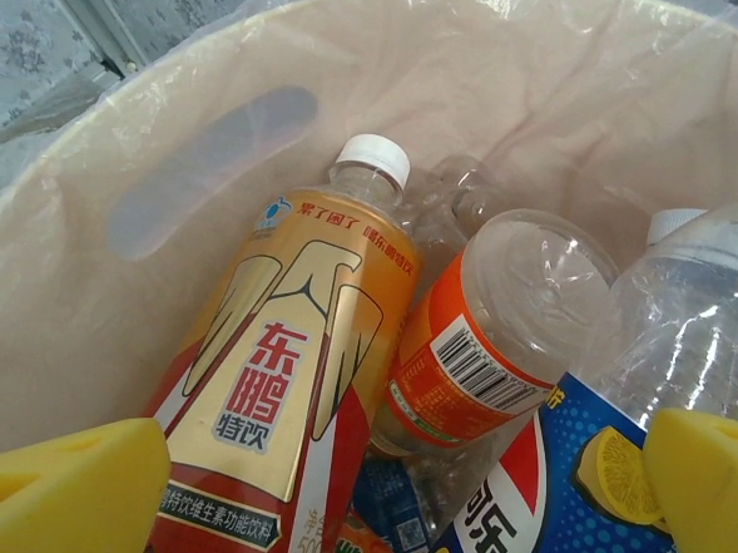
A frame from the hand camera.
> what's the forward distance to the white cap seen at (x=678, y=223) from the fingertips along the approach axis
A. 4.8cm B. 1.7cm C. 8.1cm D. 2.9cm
C
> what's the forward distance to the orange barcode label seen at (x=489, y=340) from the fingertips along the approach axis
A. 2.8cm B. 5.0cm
B
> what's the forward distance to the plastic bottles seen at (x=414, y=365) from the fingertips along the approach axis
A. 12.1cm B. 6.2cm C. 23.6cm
B
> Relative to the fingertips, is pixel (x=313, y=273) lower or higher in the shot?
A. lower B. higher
B
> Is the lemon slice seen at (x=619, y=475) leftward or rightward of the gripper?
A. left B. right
B
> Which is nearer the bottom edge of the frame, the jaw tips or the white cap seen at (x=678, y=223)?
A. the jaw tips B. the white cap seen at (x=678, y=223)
A
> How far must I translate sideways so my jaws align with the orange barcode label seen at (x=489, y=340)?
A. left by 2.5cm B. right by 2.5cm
B
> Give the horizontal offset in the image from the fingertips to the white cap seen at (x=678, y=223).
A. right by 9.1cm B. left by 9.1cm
A
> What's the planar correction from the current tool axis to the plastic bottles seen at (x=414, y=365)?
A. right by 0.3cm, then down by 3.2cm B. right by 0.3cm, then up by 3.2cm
A
